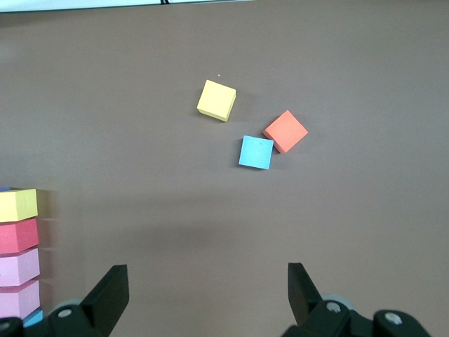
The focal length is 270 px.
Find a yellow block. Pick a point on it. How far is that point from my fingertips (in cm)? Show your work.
Where the fingertips would meet: at (208, 268), depth ≈ 16.4 cm
Yellow block: at (217, 98), depth ≈ 54.3 cm
Forward = object depth − fingertip depth = 54.3 − 16.4 = 37.9 cm
Right of the fingertips ≈ -0.6 cm
Down from the fingertips ≈ -20.1 cm
Total distance = √(forward² + right² + down²) = √(37.9² + (-0.6)² + (-20.1)²) = 42.9 cm
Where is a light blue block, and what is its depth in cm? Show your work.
Position in the image: (256, 149)
Edges: (241, 149), (270, 155)
Span in pixels = √((270 − 241)² + (155 − 149)²) = 30 px
Actual span ≈ 5.9 cm
Depth = focal length × actual span ÷ span in pixels = 270 × 5.9 ÷ 30 = 53.1 cm
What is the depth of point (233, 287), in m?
0.614
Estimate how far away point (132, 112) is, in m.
0.610
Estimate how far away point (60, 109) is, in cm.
61.7
